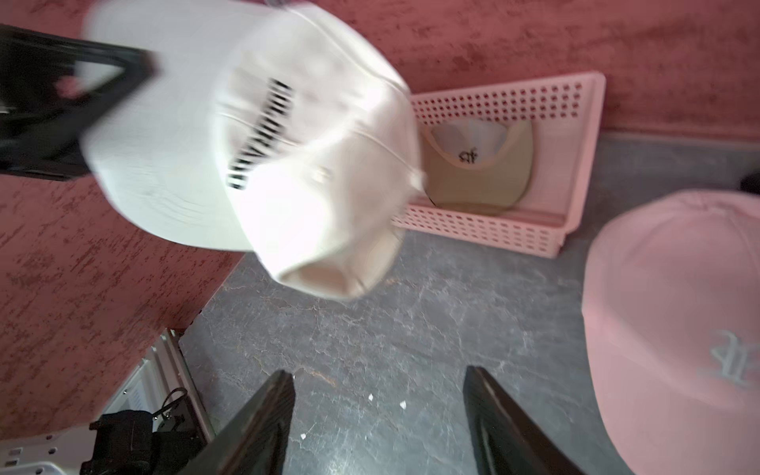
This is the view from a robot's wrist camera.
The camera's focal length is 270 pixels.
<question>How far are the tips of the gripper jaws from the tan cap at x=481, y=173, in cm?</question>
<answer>41.1</answer>
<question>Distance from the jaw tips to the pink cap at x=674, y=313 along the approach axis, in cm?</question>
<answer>11.0</answer>
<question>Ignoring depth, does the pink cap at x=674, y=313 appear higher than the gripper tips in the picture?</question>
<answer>yes</answer>
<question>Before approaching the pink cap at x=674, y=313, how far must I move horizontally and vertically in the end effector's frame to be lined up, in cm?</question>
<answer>right 24.8 / down 6.7</answer>
